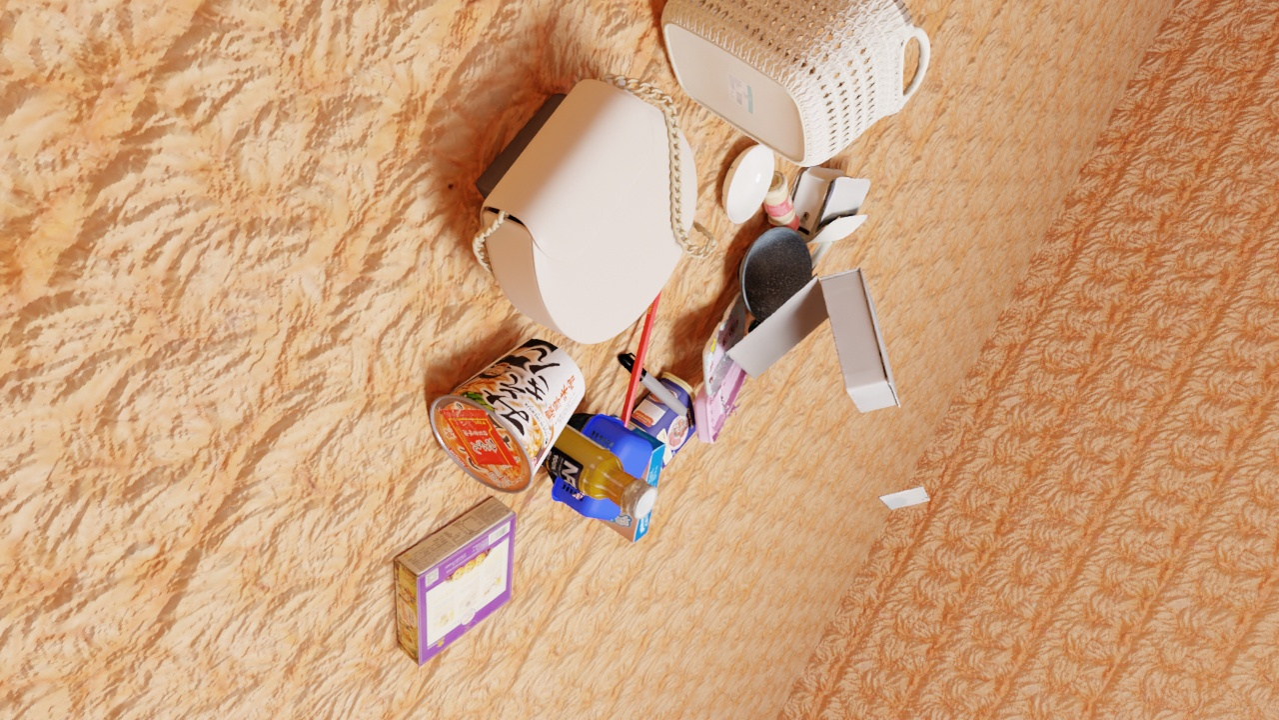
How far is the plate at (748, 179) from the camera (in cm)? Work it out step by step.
Edge pixels: (764, 145), (730, 221)
Physical size across the view ≈ 10.6 cm
Size in the image = sqrt((764 - 730)^2 + (221 - 145)^2) = 83 px
Focal length ≈ 920 px
Distance = focal length * physical size / size in the image = 920 * 10.6 / 83 = 117.5 cm
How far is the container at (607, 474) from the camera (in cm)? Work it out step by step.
Edge pixels: (545, 462), (649, 462)
Physical size across the view ≈ 12.0 cm
Size in the image = 649 - 545 = 104 px
Distance = focal length * physical size / size in the image = 920 * 12.0 / 104 = 106.2 cm
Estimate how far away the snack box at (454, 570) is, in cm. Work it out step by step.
Edge pixels: (395, 620), (514, 534)
Physical size across the view ≈ 16.6 cm
Size in the image = sqrt((514 - 395)^2 + (620 - 534)^2) = 147 px
Distance = focal length * physical size / size in the image = 920 * 16.6 / 147 = 103.9 cm
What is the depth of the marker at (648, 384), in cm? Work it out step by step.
Edge pixels: (620, 353), (687, 416)
Physical size across the view ≈ 11.7 cm
Size in the image = sqrt((687 - 620)^2 + (416 - 353)^2) = 92 px
Distance = focal length * physical size / size in the image = 920 * 11.7 / 92 = 117.0 cm
